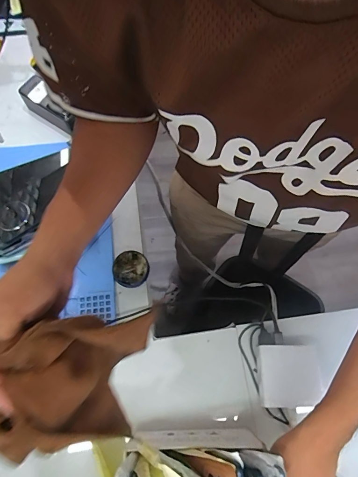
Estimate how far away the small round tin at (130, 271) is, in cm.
57.8
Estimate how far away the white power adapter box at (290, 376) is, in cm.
51.5
